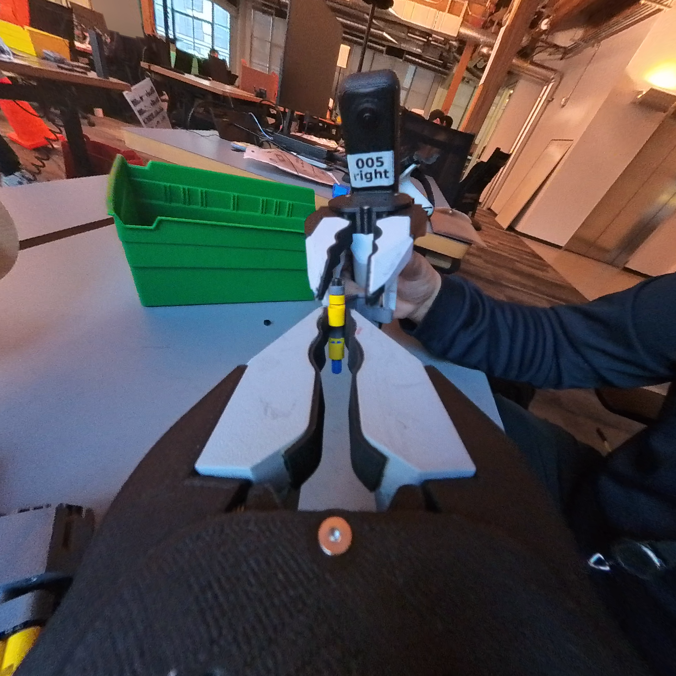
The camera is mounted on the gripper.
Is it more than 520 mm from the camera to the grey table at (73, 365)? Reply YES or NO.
NO
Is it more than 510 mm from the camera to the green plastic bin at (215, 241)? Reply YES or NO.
NO
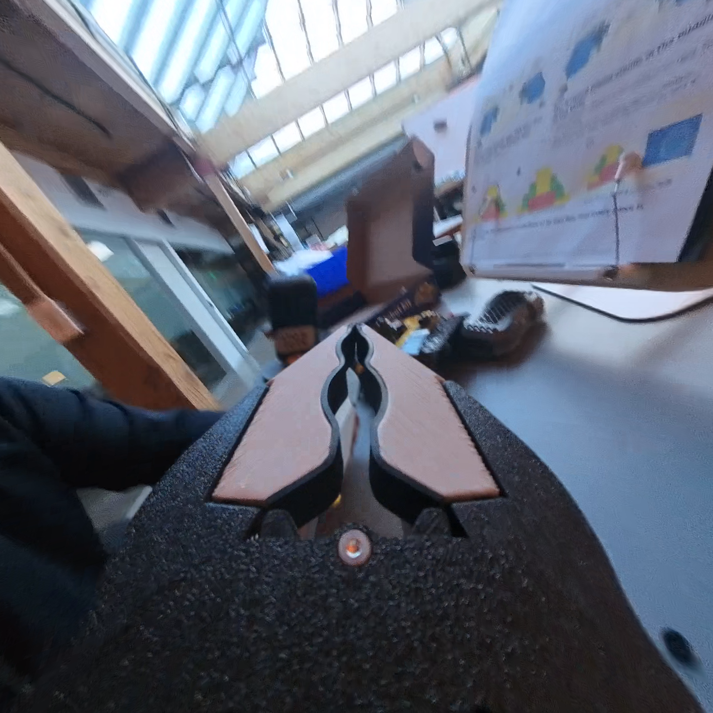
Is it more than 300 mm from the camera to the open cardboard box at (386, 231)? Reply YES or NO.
YES
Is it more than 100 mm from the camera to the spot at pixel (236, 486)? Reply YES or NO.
NO
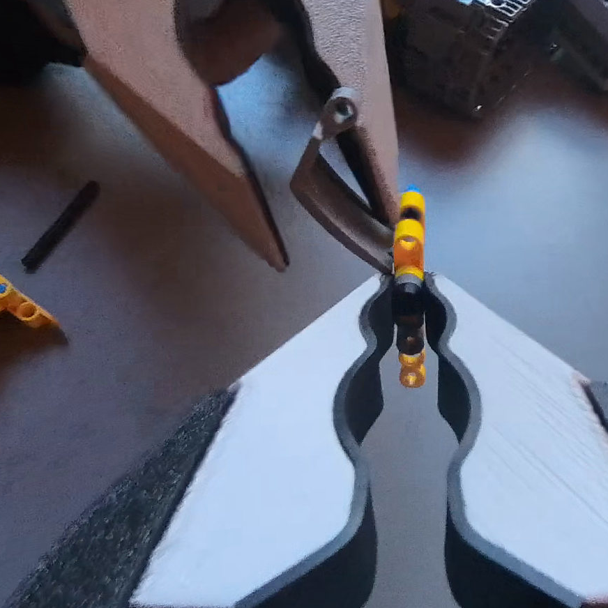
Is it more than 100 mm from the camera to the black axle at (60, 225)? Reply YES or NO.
YES
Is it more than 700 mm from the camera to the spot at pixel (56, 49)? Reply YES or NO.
NO
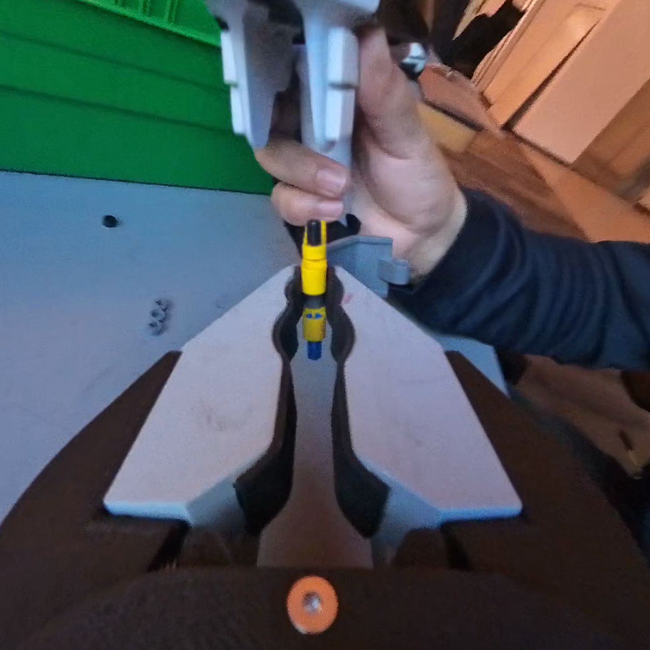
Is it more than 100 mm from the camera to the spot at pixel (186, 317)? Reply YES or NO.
YES
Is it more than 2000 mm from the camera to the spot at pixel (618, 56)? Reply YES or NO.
YES
